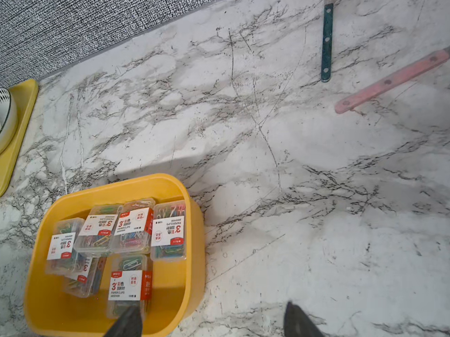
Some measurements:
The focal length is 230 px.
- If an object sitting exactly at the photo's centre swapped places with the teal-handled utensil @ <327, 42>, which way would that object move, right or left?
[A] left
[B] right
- B
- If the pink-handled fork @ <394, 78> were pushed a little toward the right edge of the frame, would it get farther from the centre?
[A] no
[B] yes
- B
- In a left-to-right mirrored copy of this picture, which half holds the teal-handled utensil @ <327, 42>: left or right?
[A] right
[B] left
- B
